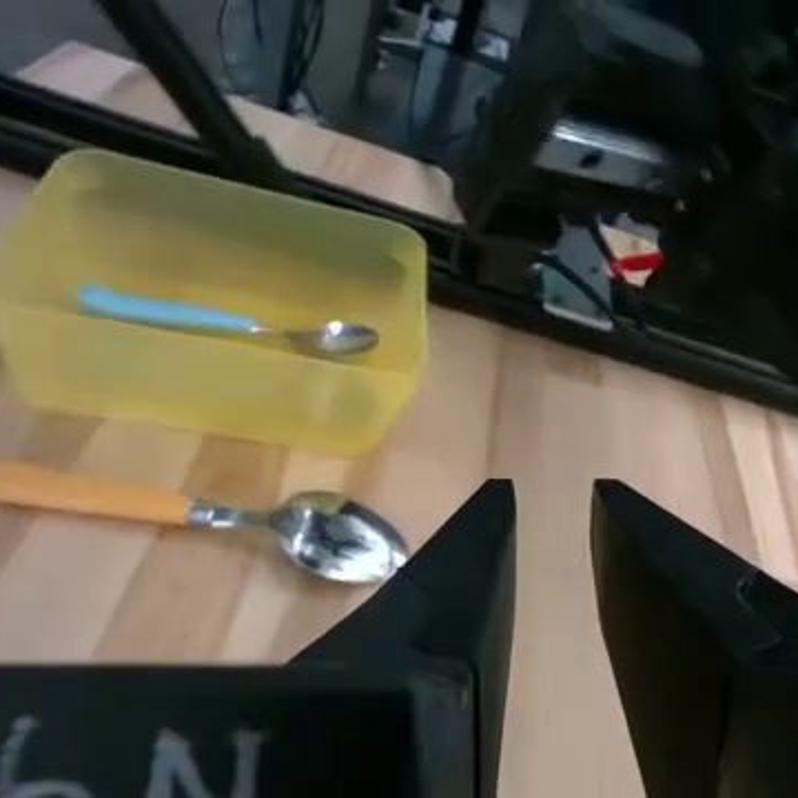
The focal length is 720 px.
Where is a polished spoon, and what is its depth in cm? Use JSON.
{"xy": [338, 340], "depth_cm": 40.1}
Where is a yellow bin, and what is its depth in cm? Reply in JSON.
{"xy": [156, 231], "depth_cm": 39.1}
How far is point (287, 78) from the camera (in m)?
1.415
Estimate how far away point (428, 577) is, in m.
0.073
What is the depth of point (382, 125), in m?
2.270
